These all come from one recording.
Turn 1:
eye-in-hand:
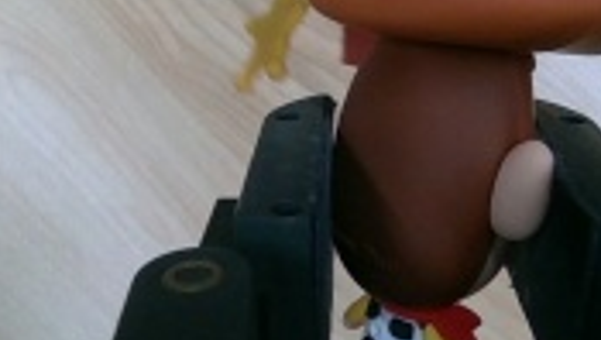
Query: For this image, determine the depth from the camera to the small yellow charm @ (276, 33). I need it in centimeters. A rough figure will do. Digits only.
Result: 33
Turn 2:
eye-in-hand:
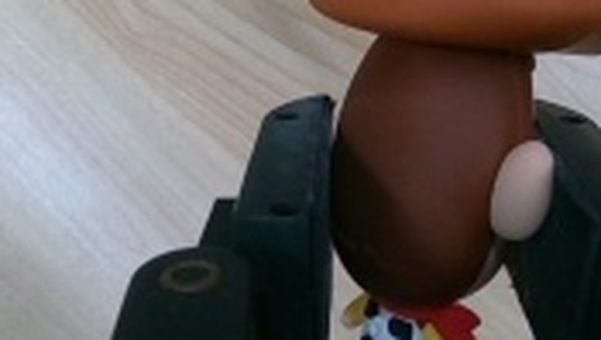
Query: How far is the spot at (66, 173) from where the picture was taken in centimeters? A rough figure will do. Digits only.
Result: 28
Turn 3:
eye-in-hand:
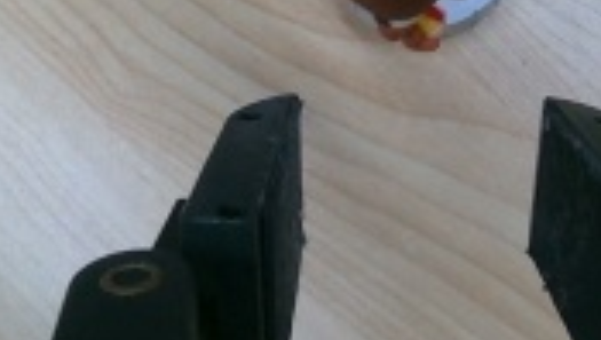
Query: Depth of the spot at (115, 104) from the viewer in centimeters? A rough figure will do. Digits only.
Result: 25
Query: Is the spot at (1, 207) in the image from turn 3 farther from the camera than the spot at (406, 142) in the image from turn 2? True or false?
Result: true
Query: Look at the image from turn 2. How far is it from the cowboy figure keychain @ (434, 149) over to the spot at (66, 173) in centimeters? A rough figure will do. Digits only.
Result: 22
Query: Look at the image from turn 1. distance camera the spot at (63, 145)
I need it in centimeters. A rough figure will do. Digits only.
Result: 34
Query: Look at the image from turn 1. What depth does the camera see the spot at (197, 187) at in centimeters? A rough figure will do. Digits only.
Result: 34
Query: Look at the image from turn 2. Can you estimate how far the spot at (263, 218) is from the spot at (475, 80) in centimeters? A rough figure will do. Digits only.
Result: 3
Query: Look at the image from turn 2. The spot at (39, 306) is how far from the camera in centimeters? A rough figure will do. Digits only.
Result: 29
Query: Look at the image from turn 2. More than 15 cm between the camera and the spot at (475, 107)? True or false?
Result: false
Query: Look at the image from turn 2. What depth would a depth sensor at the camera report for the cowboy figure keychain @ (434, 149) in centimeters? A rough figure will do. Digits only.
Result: 9
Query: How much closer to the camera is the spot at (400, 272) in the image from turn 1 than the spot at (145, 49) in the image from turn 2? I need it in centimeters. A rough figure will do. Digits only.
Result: 19
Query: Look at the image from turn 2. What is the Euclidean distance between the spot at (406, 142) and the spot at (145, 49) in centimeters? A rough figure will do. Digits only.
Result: 21
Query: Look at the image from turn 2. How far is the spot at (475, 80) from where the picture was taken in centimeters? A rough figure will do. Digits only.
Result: 9
